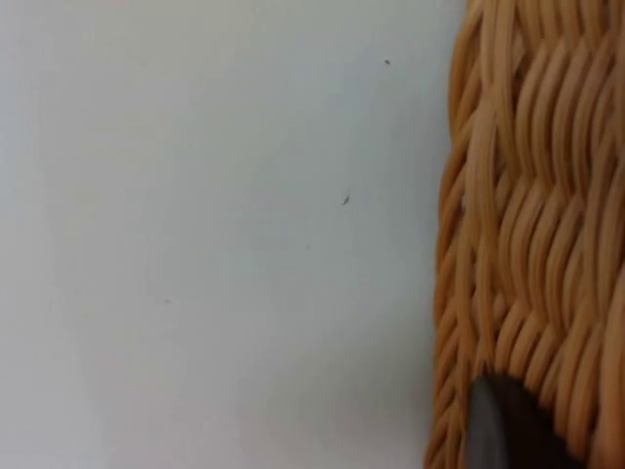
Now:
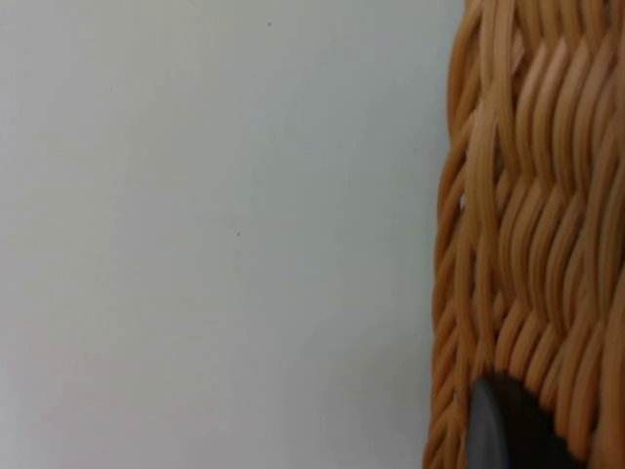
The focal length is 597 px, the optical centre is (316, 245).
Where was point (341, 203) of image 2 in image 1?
[57, 409]
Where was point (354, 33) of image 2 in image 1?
[32, 155]
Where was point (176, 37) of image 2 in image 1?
out of view
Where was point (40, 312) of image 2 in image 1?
out of view
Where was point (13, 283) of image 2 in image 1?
out of view
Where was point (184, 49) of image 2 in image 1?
out of view
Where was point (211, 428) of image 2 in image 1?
out of view
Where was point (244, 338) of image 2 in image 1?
out of view
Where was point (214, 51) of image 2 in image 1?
out of view
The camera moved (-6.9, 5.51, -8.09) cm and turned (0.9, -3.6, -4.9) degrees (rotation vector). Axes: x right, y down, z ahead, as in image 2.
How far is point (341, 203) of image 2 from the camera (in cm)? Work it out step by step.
In image 1: (57, 409)
Lens distortion: small
Corrected for the turn = (57, 409) rotated by (-0.9, 3.6, 4.9) degrees = (86, 394)
Shift in x = 86 − 341 = -255 px
Pixels from centre = 86 − 316 = -230 px
Depth = (focal length × move right − pixels from centre × move ahead) ÷ shift = (597 × (-6.9) − (-230) × (-8.09)) ÷ (-255) = (-4119.3 − 1860.7) ÷ (-255) = -5980 ÷ (-255) = 23.5 cm
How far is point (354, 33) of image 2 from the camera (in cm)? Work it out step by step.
In image 1: (32, 155)
Lens distortion: small
Corrected for the turn = (32, 155) rotated by (-0.9, 3.6, 4.9) degrees = (85, 145)
Shift in x = 85 − 354 = -269 px
Pixels from centre = 85 − 316 = -231 px
Depth = (focal length × move right − pixels from centre × move ahead) ÷ shift = (597 × (-6.9) − (-231) × (-8.09)) ÷ (-269) = (-4119.3 − 1868.79) ÷ (-269) = -5988.09 ÷ (-269) = 22.3 cm
